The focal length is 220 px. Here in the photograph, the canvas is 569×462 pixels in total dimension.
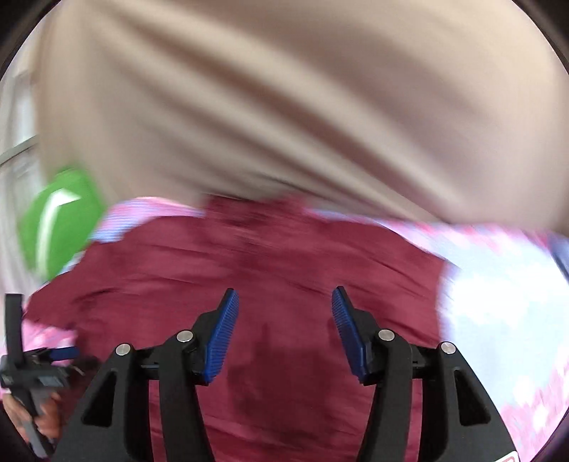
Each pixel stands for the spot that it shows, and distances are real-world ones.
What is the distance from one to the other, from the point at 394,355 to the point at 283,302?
0.547 feet

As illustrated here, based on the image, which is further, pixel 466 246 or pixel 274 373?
pixel 466 246

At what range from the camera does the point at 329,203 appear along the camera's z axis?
0.339 metres

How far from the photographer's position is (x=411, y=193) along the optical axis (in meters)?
0.284

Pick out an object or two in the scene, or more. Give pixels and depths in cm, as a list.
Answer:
- beige curtain (302,107): 23.4 cm

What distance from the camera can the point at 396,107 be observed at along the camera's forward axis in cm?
20.2

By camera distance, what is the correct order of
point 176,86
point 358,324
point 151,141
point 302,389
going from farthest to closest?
point 151,141, point 176,86, point 302,389, point 358,324

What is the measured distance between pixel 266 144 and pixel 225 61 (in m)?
0.134

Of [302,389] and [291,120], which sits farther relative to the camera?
[291,120]

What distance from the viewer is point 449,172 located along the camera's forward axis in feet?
0.791

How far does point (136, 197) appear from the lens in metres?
0.431

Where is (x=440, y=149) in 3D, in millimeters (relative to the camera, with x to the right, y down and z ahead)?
(210, -120, 222)

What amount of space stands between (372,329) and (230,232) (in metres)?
0.255

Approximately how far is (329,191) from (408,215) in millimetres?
136

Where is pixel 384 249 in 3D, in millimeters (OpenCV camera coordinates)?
(127, 15, 261)

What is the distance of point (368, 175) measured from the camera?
0.926ft

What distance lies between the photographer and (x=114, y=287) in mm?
302

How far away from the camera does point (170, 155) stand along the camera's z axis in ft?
1.088
